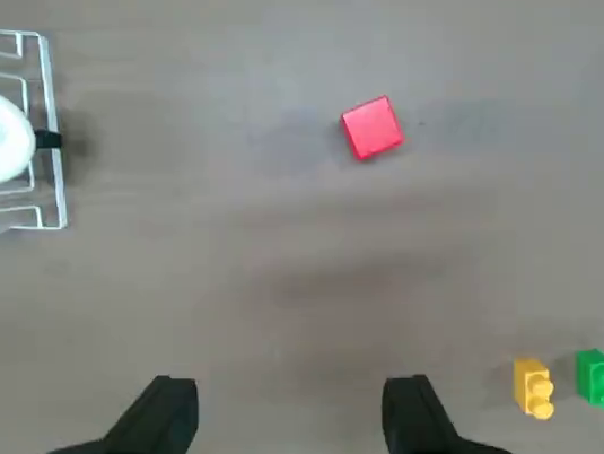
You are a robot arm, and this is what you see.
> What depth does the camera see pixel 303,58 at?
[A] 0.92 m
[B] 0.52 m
B
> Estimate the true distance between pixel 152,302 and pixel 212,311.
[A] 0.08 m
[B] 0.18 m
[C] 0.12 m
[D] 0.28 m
A
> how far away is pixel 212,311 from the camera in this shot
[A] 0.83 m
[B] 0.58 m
B
